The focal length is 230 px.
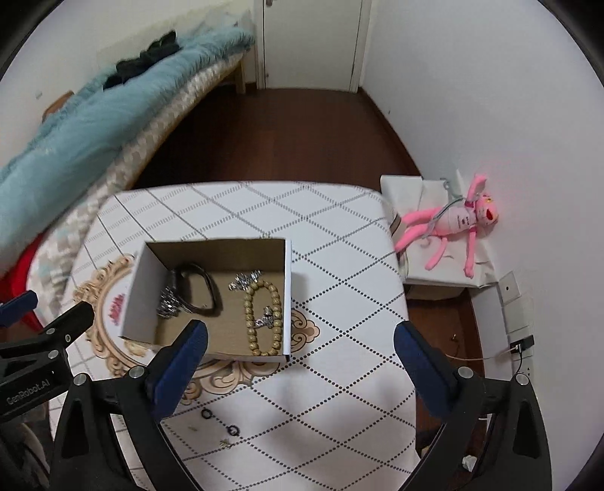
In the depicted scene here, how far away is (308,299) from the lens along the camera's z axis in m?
0.28

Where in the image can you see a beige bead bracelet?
[264, 317]

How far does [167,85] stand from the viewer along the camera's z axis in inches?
21.46

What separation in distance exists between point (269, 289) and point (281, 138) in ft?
3.90

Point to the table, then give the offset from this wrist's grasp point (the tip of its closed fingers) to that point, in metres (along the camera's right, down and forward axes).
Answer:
(340, 264), offset (0.052, -0.026, 0.177)

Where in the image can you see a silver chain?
[170, 302]

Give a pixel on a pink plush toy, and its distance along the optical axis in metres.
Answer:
(453, 223), 0.602 metres

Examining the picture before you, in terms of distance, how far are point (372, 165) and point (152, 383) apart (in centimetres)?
127.3

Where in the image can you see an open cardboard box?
(147, 280)

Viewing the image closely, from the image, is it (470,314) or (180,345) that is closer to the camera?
(180,345)

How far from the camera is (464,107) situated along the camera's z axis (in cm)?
55.8

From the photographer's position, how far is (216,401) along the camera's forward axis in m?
0.21

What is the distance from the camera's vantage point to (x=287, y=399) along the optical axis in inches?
8.59

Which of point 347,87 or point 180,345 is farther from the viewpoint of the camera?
point 347,87

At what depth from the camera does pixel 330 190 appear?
377mm

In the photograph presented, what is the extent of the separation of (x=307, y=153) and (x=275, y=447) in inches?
48.06

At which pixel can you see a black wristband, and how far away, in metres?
(200, 291), 0.276 metres

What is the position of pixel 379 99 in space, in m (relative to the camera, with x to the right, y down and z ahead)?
(0.582, -1.160, 1.360)

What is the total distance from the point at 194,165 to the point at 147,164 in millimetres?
562

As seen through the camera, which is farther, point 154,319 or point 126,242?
point 126,242

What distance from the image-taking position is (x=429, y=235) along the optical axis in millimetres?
669

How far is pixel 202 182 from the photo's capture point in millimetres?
1007

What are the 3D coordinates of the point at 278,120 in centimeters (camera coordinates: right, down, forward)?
(-14.7, -89.8, 134.2)
